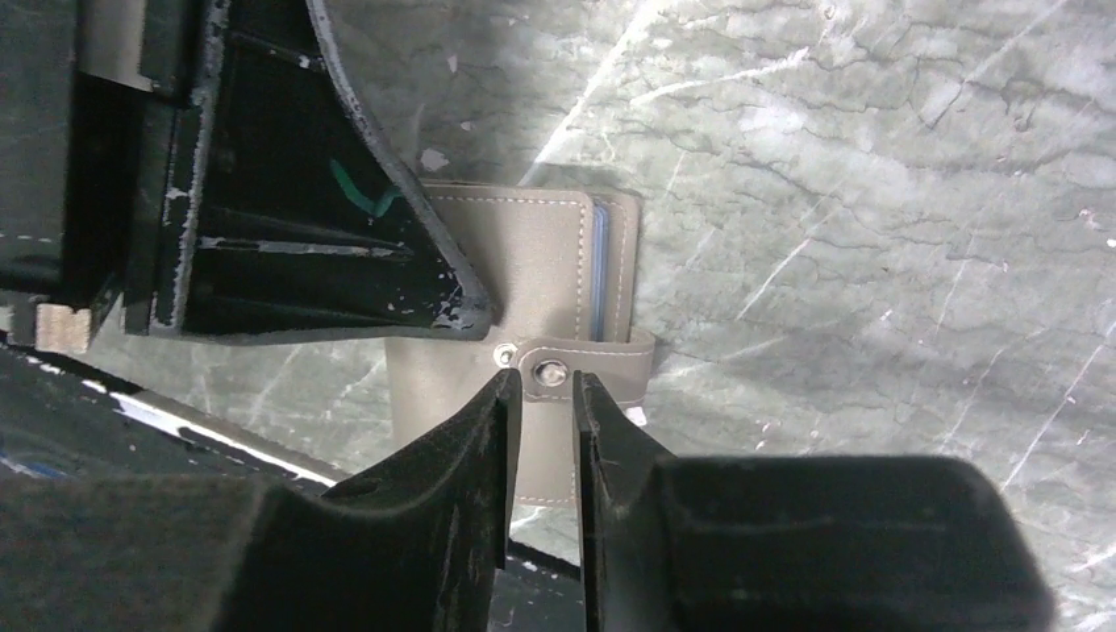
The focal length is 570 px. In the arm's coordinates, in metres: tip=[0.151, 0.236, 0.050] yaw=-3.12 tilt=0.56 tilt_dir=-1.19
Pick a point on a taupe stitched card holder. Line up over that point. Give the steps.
Taupe stitched card holder: at (544, 240)
Where the gripper would land: (570, 343)
Error right in the image ≈ -0.009 m
Error up in the image ≈ 0.031 m
Image right, in the arm's axes = (cos(yaw), sin(yaw)) = (cos(-3.12), sin(-3.12)) = (-1.000, -0.022)
Image up, in the arm's axes = (-sin(yaw), cos(yaw)) = (0.022, -1.000)
Move = error right × image right + error up × image up = -0.009 × (-1.000, -0.022) + 0.031 × (0.022, -1.000) = (0.010, -0.031) m
Goal = tip + move = (0.151, 0.236) + (0.010, -0.031) = (0.161, 0.205) m
Length of the move = √(0.010² + (-0.031)²) = 0.033 m
Lined up already (within 0.02 m)? 0.033 ≥ 0.02, so no
